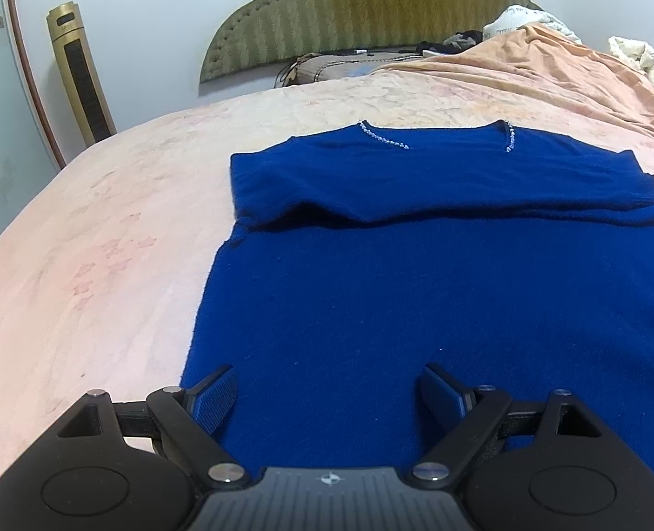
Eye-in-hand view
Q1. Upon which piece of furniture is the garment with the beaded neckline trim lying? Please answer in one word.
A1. Bed.

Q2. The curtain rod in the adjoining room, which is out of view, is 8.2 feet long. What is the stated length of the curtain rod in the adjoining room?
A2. The stated length of the curtain rod is 8.2 feet.

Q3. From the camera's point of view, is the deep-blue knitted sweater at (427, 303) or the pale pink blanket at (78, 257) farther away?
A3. pale pink blanket

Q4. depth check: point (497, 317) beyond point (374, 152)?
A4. nope

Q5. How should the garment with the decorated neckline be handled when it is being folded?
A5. It should be grasped gently by the plain fabric edges so that the decorative neckline trim is not snagged.

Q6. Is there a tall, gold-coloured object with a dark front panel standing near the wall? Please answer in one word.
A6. Yes.

